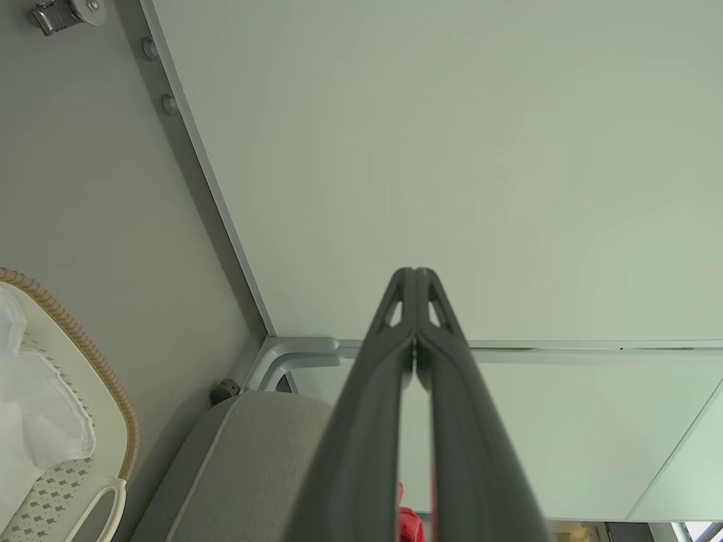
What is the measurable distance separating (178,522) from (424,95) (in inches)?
29.69

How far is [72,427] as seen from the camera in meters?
0.452

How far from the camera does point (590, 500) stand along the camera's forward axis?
126.2 cm

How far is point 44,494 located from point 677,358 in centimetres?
118.4

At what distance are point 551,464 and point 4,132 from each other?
4.902 ft

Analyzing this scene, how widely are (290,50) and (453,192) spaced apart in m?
0.351

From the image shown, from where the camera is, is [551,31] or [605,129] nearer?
[551,31]

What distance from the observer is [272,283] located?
0.864 m

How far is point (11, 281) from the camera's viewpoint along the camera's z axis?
33.3cm

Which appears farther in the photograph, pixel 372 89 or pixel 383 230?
pixel 383 230

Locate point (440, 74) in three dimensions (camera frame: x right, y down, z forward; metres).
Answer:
(0.121, -0.302, 0.540)

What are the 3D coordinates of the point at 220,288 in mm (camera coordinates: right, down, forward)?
(-319, 39, 879)

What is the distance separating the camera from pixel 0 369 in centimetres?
39.9

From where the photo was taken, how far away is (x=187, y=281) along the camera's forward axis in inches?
30.40

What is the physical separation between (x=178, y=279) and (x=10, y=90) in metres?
0.381

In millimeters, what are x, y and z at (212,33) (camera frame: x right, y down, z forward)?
(-228, -365, 566)

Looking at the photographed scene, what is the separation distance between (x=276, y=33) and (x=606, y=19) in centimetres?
47.8

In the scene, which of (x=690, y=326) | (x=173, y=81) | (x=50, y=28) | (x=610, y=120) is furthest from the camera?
(x=690, y=326)

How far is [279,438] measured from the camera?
66.0cm

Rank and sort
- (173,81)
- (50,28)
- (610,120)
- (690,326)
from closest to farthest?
(50,28) < (610,120) < (173,81) < (690,326)

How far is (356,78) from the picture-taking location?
0.568m

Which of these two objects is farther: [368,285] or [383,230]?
[368,285]

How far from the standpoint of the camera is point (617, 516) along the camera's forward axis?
126.9 cm
